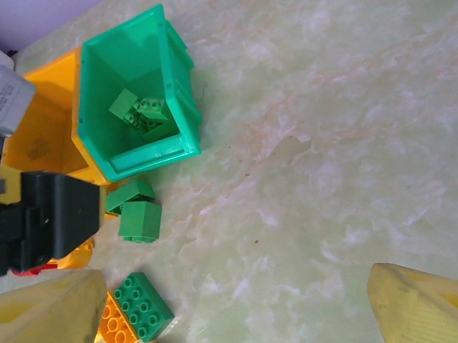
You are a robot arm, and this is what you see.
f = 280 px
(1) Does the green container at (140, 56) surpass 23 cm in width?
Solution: No.
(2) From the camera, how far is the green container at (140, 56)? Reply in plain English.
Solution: About 37.7 cm.
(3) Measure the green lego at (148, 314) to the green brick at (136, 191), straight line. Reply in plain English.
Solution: I'd say 12.8 cm.
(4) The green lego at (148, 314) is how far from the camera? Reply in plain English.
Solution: That's 27.7 cm.
